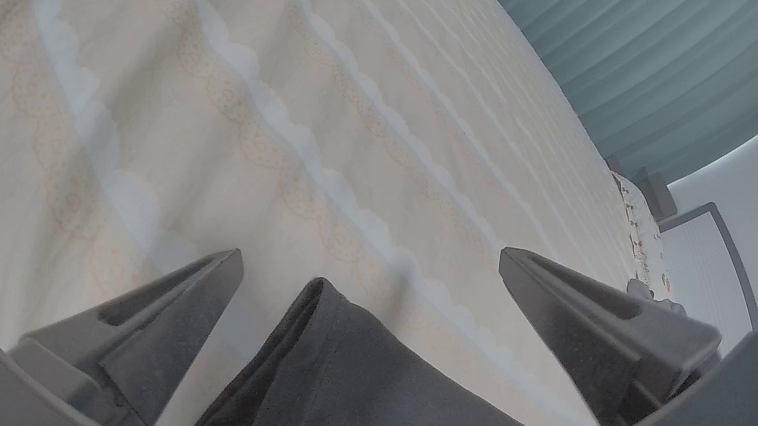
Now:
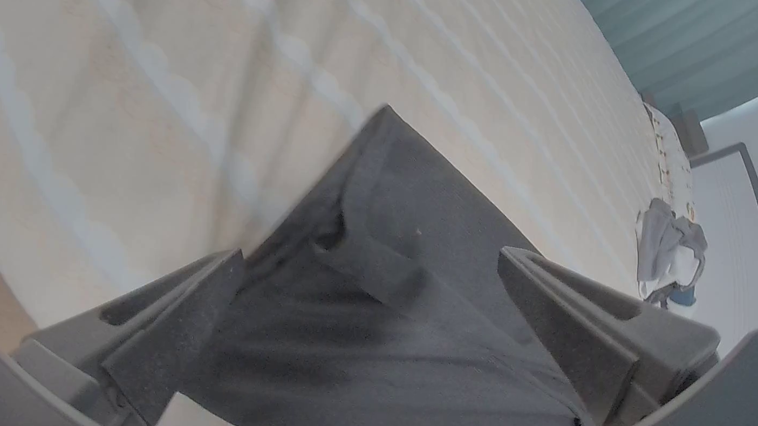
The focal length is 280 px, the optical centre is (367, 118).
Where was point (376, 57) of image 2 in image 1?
[288, 205]
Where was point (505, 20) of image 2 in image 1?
[484, 108]
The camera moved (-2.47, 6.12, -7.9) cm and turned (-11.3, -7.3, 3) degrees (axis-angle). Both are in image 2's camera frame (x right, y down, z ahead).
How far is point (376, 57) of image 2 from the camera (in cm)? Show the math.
Match in image 1: (288, 205)
Lens distortion: small
Without the rotation = (288, 205) rotated by (11.3, 7.3, -3) degrees = (331, 149)
Shift in y = 149 - 57 = 92 px
Pixels from centre = 149 - 118 = 31 px
Depth = (focal length * move down - pixels from centre * move ahead) / shift = (280 * 6.12 - 31 * (-7.9)) / 92 = (1713.6 - (-244.9)) / 92 = 1958.5 / 92 = 21.3 cm
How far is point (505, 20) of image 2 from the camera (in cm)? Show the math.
Match in image 1: (484, 108)
Lens distortion: too large to triangulate
Depth by eye: about 35.7 cm
